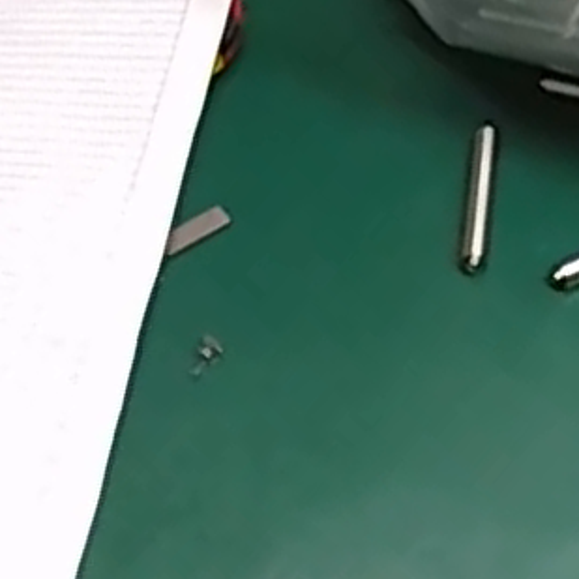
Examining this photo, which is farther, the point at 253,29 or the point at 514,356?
the point at 253,29

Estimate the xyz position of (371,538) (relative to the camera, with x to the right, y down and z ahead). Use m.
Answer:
(0.021, 0.062, 0.325)

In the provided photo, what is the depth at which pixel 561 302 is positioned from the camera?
362 millimetres

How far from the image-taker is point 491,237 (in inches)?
14.58

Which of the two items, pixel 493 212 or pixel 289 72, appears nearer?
pixel 493 212

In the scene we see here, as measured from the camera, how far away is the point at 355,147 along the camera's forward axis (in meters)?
0.400

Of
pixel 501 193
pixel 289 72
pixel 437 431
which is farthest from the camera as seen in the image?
pixel 289 72

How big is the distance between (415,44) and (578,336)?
0.117m

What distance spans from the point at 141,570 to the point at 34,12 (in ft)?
0.659

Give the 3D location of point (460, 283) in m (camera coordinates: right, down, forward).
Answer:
(0.048, -0.002, 0.367)

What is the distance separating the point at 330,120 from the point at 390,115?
18 millimetres

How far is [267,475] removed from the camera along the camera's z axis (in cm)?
33.7

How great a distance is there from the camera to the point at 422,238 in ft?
1.238

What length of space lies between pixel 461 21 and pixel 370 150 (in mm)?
47

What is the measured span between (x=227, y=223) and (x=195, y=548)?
10.2cm

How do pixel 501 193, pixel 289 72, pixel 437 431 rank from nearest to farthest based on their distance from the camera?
pixel 437 431
pixel 501 193
pixel 289 72

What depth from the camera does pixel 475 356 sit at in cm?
35.6

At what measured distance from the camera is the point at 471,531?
326 mm

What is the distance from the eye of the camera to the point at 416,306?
365 mm

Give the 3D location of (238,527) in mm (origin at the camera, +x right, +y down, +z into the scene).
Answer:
(-13, 60, 329)

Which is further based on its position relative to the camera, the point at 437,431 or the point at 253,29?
the point at 253,29

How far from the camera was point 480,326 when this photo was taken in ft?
1.182

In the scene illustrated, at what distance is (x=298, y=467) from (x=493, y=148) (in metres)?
0.116
